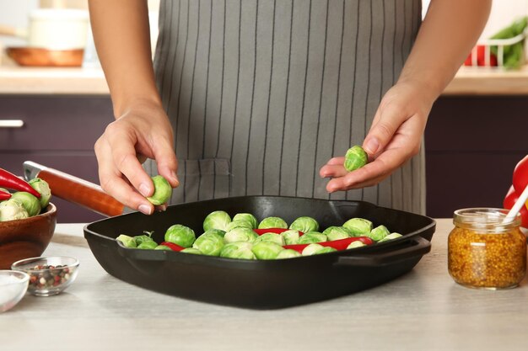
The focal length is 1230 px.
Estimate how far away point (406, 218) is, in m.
1.224
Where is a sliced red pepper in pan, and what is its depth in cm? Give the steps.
Pixel: (333, 243)
Opposite edges: (282, 247), (372, 240)
Size in the image = √((372 − 282)² + (247 − 240)²) = 90 px
True size ≈ 8.4 cm
Depth = focal length × true size / size in the image = 1230 × 8.4 / 90 = 114.8 cm
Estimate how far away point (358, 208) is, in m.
1.273
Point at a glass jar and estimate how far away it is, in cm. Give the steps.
Pixel: (487, 249)
Opposite edges: (461, 210), (510, 287)
Size in the image = √((510 − 461)² + (287 − 210)²) = 91 px
True size ≈ 8.3 cm
Depth = focal length × true size / size in the image = 1230 × 8.3 / 91 = 112.2 cm
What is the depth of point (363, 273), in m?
1.091
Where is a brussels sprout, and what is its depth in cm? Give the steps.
Pixel: (238, 251)
Opposite edges: (220, 251), (254, 253)
Size in the image = √((254 − 220)² + (253 − 251)²) = 34 px
True size ≈ 3.0 cm
Depth = focal length × true size / size in the image = 1230 × 3.0 / 34 = 108.5 cm
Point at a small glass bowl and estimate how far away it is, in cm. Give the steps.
Pixel: (48, 273)
Opposite edges: (11, 268), (76, 273)
Size in the image = √((76 − 11)² + (273 − 268)²) = 65 px
True size ≈ 5.9 cm
Depth = focal length × true size / size in the image = 1230 × 5.9 / 65 = 111.6 cm
